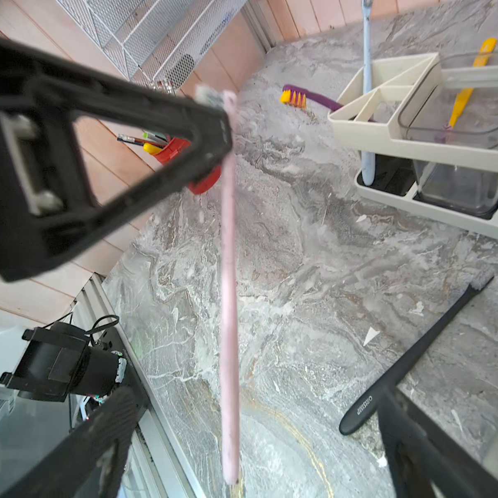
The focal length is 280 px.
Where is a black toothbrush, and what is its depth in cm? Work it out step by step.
Position in the image: (362, 410)
Edges: (340, 432), (493, 274)
Apparent size = √((493 − 340)² + (432 − 274)²) = 220 px
Actual size ≈ 18.2 cm
Depth = focal length × actual size ÷ apparent size = 280 × 18.2 ÷ 220 = 23.2 cm
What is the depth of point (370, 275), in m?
0.304
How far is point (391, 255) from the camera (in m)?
0.301
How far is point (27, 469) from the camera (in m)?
0.478
